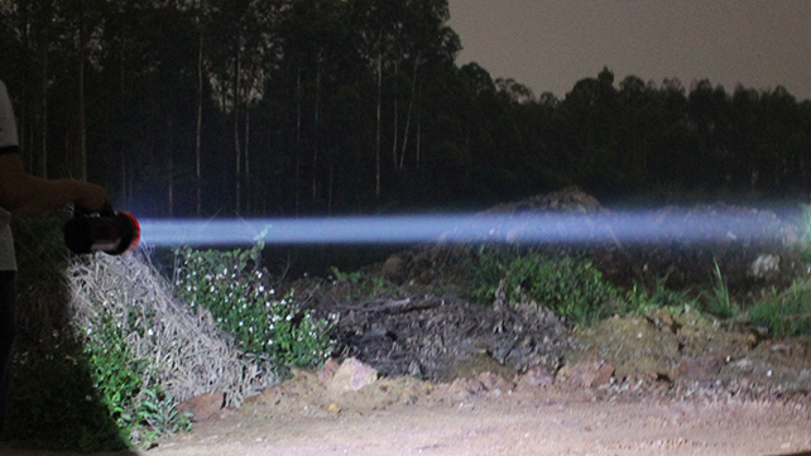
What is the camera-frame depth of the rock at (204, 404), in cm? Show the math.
Edges: (177, 409), (225, 397)
Actual size across the view ≈ 39.4 cm
Apparent size = √((225 - 177)² + (409 - 397)²) = 49 px
Focal length ≈ 1010 px
Distance from the camera = focal length · actual size / apparent size = 1010 · 39.4 / 49 = 812.1 cm
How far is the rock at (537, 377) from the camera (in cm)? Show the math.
Edges: (518, 377), (553, 377)
Actual size across the view ≈ 31.3 cm
Apparent size = 553 - 518 = 35 px
Distance from the camera = focal length · actual size / apparent size = 1010 · 31.3 / 35 = 903.2 cm
